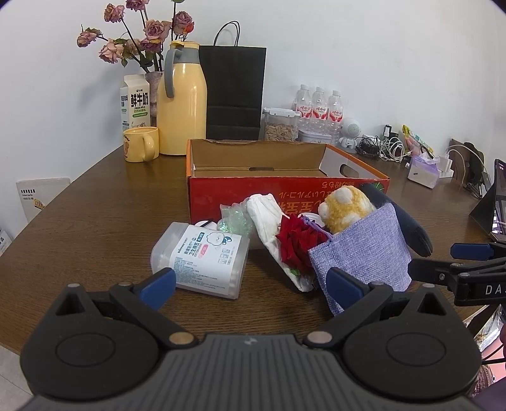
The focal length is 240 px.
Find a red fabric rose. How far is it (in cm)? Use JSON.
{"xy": [299, 242], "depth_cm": 20.8}
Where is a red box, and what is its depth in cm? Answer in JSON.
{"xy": [284, 192], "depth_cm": 31.0}
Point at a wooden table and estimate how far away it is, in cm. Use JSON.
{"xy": [95, 221], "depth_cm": 30.1}
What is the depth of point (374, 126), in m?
0.854
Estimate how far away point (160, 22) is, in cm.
44.2
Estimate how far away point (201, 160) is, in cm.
48.8
